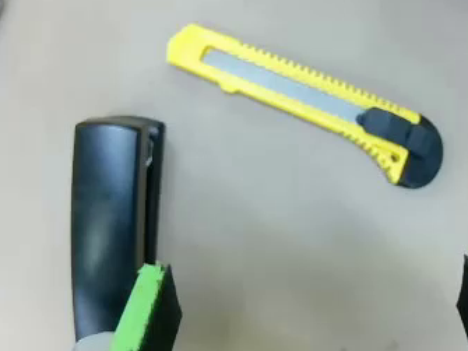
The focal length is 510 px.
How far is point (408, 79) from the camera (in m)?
0.258
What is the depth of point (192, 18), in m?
0.249
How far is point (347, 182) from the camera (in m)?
0.249
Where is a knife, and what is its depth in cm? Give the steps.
Location: (308, 102)
Endpoints: (182, 28), (439, 167)
Size in the image = sqrt((439 - 182)**2 + (167 - 28)**2) = 292 px
True size ~ 14.4 cm
Distance from the camera = focal length * true size / size in the image = 510 * 14.4 / 292 = 25.2 cm
